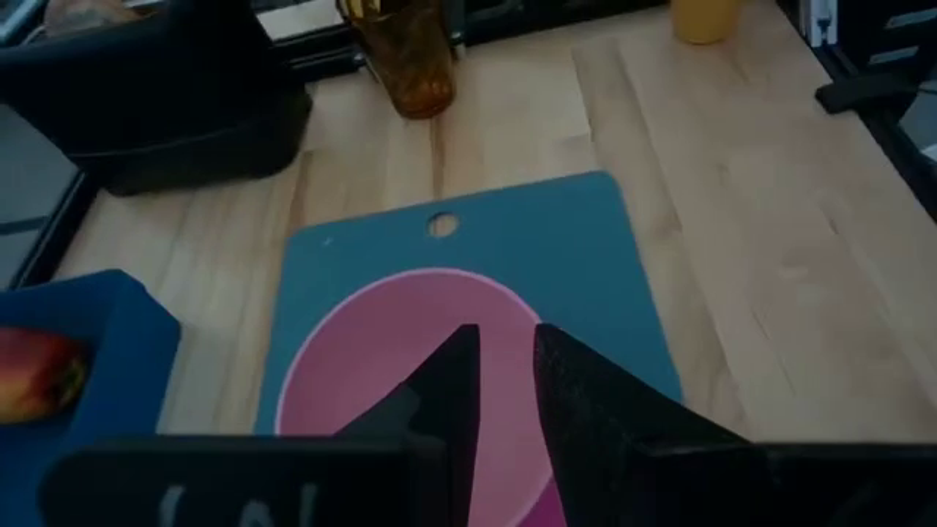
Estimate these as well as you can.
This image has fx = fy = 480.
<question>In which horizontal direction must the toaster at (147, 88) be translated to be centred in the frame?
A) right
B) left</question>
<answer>A</answer>
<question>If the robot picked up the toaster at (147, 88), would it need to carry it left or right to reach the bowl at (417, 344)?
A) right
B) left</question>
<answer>A</answer>
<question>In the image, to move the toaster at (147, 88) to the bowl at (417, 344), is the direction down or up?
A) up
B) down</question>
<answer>B</answer>
